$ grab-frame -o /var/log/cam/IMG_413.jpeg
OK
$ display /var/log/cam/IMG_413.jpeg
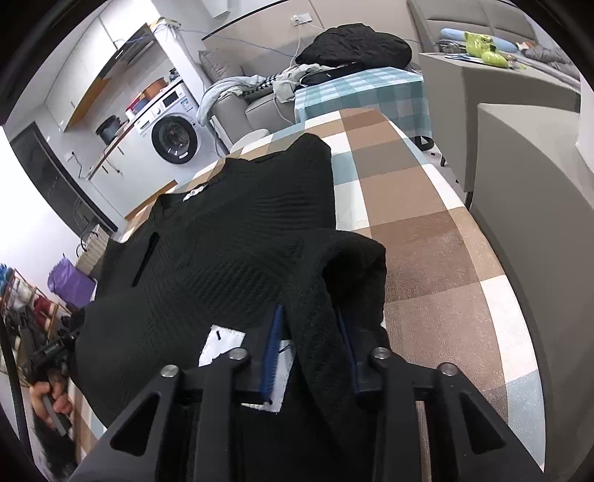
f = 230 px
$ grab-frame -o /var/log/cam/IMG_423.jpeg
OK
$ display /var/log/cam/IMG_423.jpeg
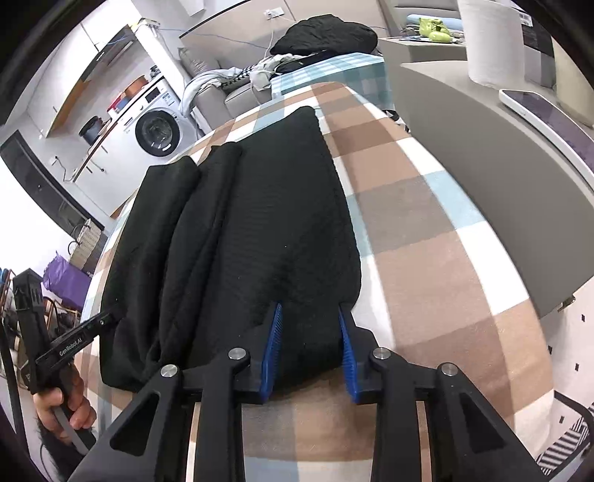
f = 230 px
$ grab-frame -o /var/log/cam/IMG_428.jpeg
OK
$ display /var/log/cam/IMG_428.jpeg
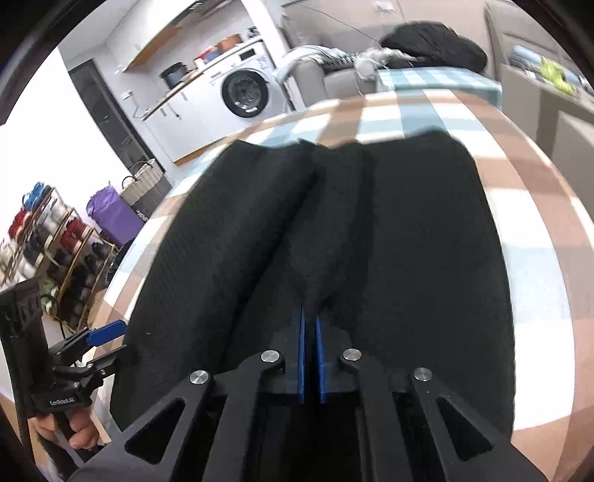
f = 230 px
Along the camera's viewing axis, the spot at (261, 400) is 5.9 centimetres out.
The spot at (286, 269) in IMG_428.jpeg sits 15.9 centimetres from the camera.
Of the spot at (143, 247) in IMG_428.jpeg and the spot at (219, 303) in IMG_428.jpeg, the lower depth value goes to the spot at (219, 303) in IMG_428.jpeg.
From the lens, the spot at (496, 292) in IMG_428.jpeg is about 9.6 centimetres away.
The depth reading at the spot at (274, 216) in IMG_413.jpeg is 20.0 centimetres.
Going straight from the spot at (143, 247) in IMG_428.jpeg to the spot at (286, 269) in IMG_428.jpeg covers 32.3 centimetres.
